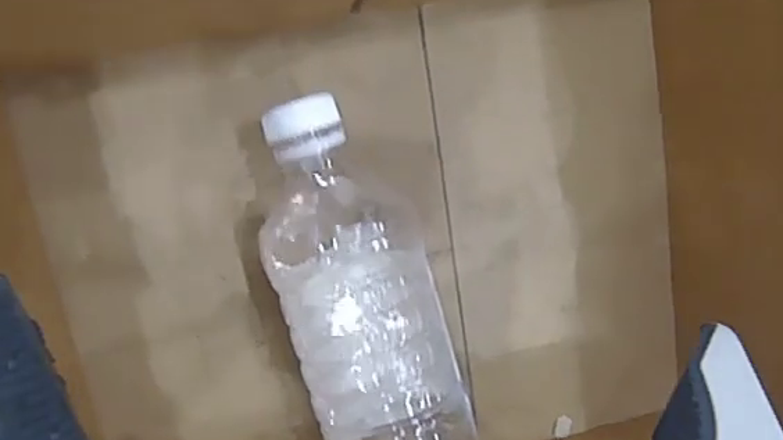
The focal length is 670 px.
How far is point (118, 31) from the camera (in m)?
0.22
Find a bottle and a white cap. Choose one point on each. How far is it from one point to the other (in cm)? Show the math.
Bottle: pixel (342, 247), depth ≈ 27.3 cm
White cap: pixel (311, 121), depth ≈ 25.7 cm
Difference in the image plane ≈ 4.9 cm
Depth difference = 27.3 - 25.7 = 1.6 cm
Total distance = √(difference in the image plane² + depth difference²) = √(4.9² + 1.6²) = 5.2 cm
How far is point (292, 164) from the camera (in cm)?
27.0
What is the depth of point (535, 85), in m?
0.31
